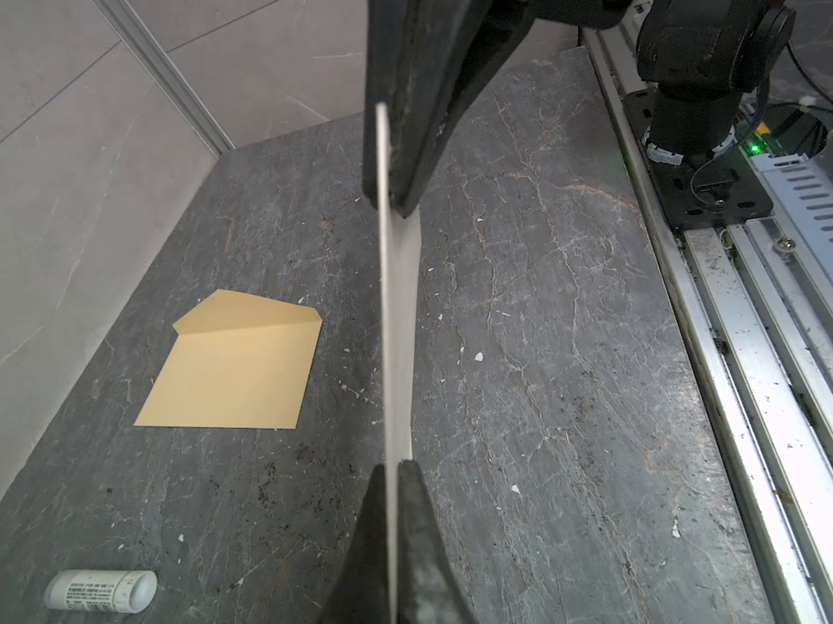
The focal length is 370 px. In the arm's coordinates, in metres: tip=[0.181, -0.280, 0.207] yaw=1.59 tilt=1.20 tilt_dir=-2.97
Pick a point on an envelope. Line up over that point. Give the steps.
Envelope: pixel (231, 380)
Where the gripper would land: (510, 563)
Error right in the image ≈ -0.266 m
Error up in the image ≈ 0.164 m
Image right, in the arm's axes = (cos(yaw), sin(yaw)) = (cos(1.59), sin(1.59)) = (-0.019, 1.000)
Image up, in the arm's axes = (-sin(yaw), cos(yaw)) = (-1.000, -0.019)
Move = error right × image right + error up × image up = -0.266 × (-0.019, 1.000) + 0.164 × (-1.000, -0.019) = (-0.159, -0.269) m
Goal = tip + move = (0.181, -0.280) + (-0.159, -0.269) = (0.022, -0.549) m
Distance to move = √((-0.159)² + (-0.269)²) = 0.312 m
Lined up before the move (within 0.02 m)? 0.312 ≥ 0.02, so no
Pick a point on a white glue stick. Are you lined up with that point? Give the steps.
White glue stick: pixel (109, 591)
Where the gripper would land: (510, 563)
Error right in the image ≈ -0.310 m
Error up in the image ≈ -0.006 m
Image right, in the arm's axes = (cos(yaw), sin(yaw)) = (cos(1.59), sin(1.59)) = (-0.019, 1.000)
Image up, in the arm's axes = (-sin(yaw), cos(yaw)) = (-1.000, -0.019)
Move = error right × image right + error up × image up = -0.310 × (-0.019, 1.000) + (-0.006) × (-1.000, -0.019) = (0.012, -0.310) m
Goal = tip + move = (0.181, -0.280) + (0.012, -0.310) = (0.193, -0.590) m
Distance to move = √(0.012² + (-0.310)²) = 0.310 m
Lined up (within 0.02 m)? 0.310 ≥ 0.02, so no
